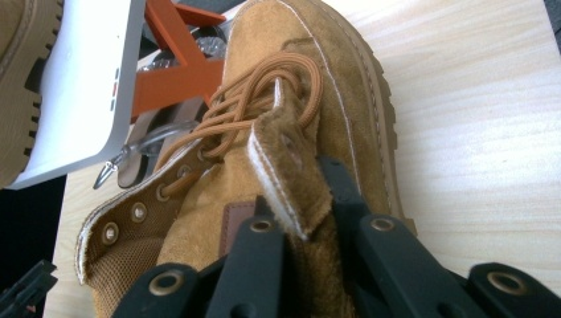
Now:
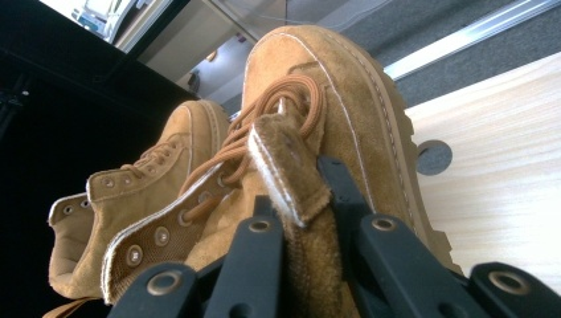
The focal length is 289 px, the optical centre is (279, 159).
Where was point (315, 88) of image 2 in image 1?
moved
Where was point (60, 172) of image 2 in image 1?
out of view
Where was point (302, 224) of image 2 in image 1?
moved
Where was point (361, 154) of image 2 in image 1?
moved
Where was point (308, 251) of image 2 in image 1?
moved
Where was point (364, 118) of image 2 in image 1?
moved
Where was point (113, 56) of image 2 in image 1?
out of view
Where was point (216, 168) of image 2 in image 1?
moved
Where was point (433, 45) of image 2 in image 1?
out of view
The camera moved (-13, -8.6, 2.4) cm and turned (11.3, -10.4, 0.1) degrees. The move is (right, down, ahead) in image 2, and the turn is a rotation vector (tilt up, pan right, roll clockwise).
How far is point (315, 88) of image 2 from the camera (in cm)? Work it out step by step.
Match in image 1: it moved, so can't triangulate
Depth ≈ 14.0 cm
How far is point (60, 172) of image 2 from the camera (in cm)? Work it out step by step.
Match in image 1: out of view, so can't triangulate
Depth ≈ 130.9 cm
